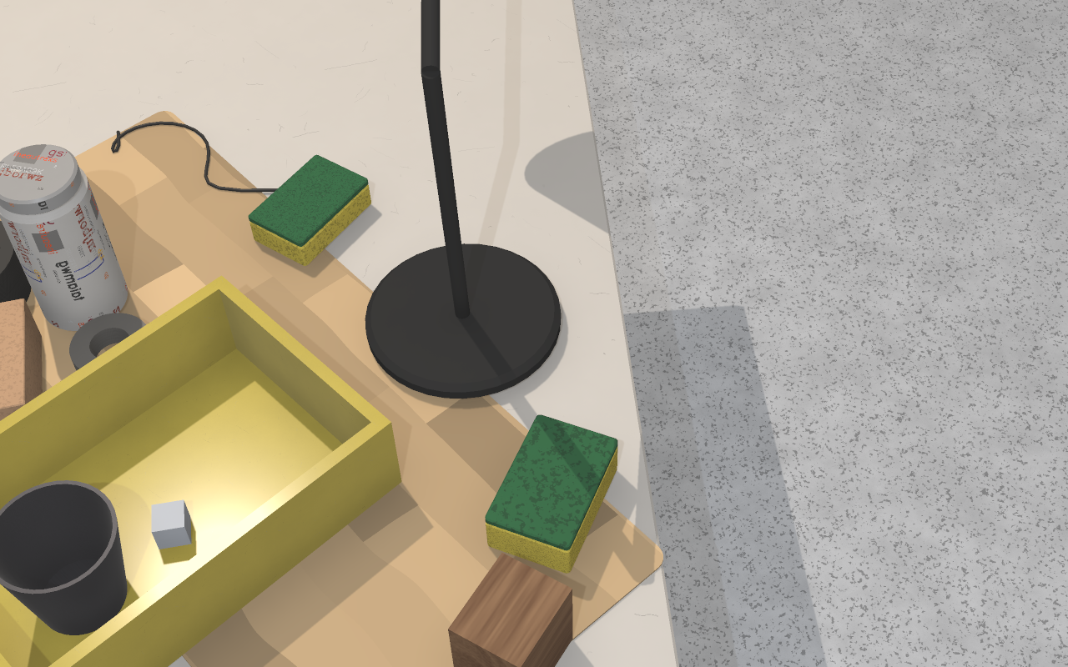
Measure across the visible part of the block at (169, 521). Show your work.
Actual size ≈ 3.2 cm
Endpoints: (167, 503), (174, 546)
Size in the image = √((174 − 167)² + (546 − 503)²) = 44 px
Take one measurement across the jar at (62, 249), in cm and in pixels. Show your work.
Actual size ≈ 14.8 cm
Endpoints: (24, 148), (89, 320)
Size in the image = √((89 − 24)² + (320 − 148)²) = 184 px
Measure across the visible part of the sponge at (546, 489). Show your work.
Actual size ≈ 6.9 cm
Endpoints: (508, 472), (596, 512)
Size in the image = √((596 − 508)² + (512 − 472)²) = 97 px
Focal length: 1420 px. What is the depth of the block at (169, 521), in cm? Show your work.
Depth = focal length × actual size / size in the image = 1420 × 3.2 / 44 = 103.3 cm
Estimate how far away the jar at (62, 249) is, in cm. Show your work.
Depth = focal length × actual size / size in the image = 1420 × 14.8 / 184 = 114.2 cm
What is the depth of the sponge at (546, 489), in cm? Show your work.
Depth = focal length × actual size / size in the image = 1420 × 6.9 / 97 = 101.0 cm
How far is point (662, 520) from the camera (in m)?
1.822
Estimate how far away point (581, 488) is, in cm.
100.0
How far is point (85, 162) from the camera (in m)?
1.286
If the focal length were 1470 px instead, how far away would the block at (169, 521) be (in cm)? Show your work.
Depth = focal length × actual size / size in the image = 1470 × 3.2 / 44 = 106.9 cm
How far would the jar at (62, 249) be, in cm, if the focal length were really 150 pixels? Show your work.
Depth = focal length × actual size / size in the image = 150 × 14.8 / 184 = 12.1 cm
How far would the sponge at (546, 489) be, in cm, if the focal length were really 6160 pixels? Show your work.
Depth = focal length × actual size / size in the image = 6160 × 6.9 / 97 = 438.2 cm
